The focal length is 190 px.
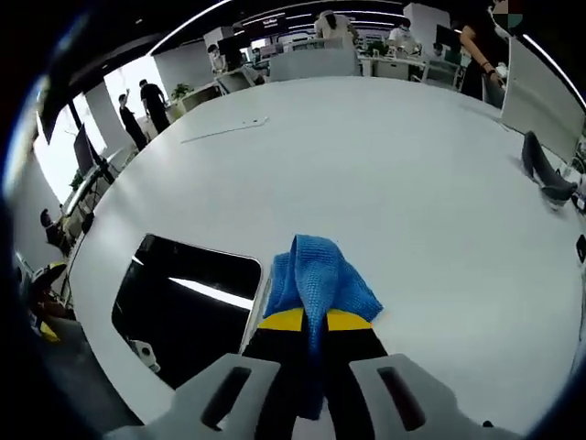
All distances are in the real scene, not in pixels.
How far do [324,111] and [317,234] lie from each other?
35.1 centimetres

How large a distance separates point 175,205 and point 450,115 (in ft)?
2.25

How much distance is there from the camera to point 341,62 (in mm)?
700

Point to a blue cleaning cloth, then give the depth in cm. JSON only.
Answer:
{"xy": [319, 275], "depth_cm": 10.4}

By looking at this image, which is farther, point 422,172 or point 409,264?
point 422,172

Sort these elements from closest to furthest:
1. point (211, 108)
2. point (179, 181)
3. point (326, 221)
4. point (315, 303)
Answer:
point (315, 303) → point (326, 221) → point (179, 181) → point (211, 108)

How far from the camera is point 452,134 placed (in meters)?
0.28

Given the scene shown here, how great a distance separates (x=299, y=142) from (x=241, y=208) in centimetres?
16.1

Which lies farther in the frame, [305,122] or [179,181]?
[305,122]

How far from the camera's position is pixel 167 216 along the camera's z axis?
0.25m

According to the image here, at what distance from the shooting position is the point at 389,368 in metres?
0.05

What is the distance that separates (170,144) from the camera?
1.675ft

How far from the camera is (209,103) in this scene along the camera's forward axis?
0.88m

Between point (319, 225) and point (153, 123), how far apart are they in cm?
527.1

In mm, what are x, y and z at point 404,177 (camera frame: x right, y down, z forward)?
(131, -58, 218)

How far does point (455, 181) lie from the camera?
0.20 m

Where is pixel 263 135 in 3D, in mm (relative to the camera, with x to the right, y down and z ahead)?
(-81, -180, 360)

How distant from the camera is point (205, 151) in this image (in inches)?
14.66
